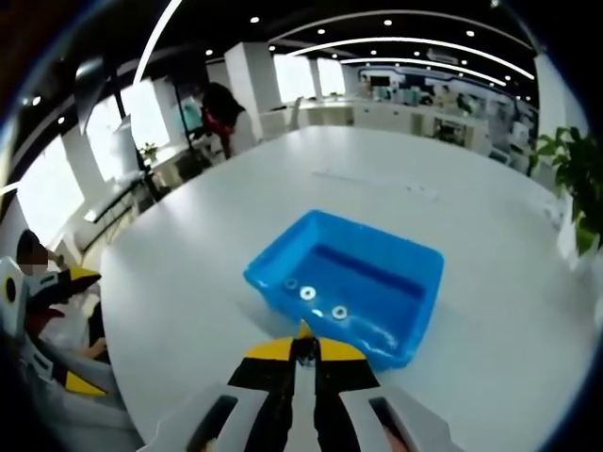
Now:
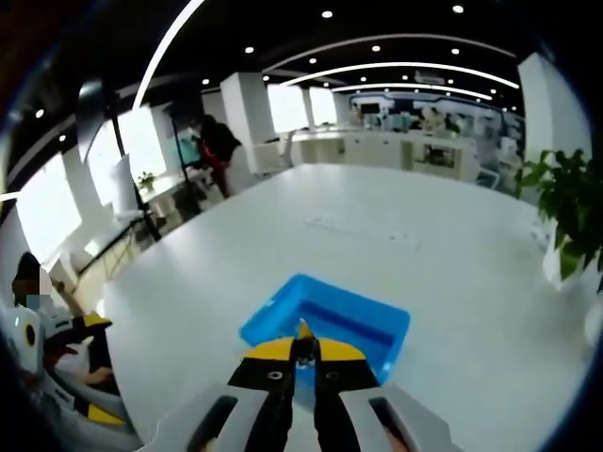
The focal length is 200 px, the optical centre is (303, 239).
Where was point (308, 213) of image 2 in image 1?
[319, 166]
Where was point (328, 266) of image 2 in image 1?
[343, 212]
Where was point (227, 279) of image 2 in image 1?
[231, 227]
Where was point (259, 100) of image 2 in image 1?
[265, 69]
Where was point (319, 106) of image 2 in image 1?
[328, 78]
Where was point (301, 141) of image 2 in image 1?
[309, 109]
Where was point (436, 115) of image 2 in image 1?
[448, 93]
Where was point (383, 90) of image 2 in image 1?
[394, 65]
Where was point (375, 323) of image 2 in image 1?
[401, 269]
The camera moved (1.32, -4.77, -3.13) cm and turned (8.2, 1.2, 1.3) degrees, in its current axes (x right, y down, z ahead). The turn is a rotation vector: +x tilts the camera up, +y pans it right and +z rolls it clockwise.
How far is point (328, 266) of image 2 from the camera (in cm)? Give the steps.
In image 1: (343, 212)
Lens distortion: small
Corrected for the turn = (343, 212) rotated by (-8.2, -1.2, -1.3) degrees = (338, 240)
Shift in y = 240 - 266 = -26 px
Pixels from centre = 240 - 239 = 1 px
Depth = (focal length * move down - pixels from centre * move ahead) / shift = (200 * (-4.77) - 1 * (-3.13)) / (-26) = (-954 - (-3.13)) / (-26) = -950.87 / (-26) = 36.6 cm
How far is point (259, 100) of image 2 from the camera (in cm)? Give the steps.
In image 1: (265, 69)
Lens distortion: too large to triangulate
Depth by eye ~ 308.2 cm
